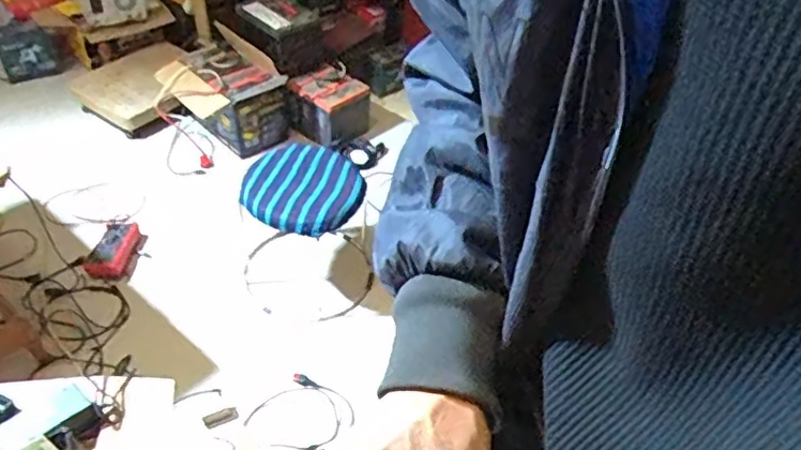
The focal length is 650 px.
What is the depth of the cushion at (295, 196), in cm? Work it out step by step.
Edges: (239, 189), (365, 189)
Actual size ~ 30.7 cm
Apparent size = 365 - 239 = 126 px
Distance from the camera = focal length * actual size / apparent size = 650 * 30.7 / 126 = 158.4 cm
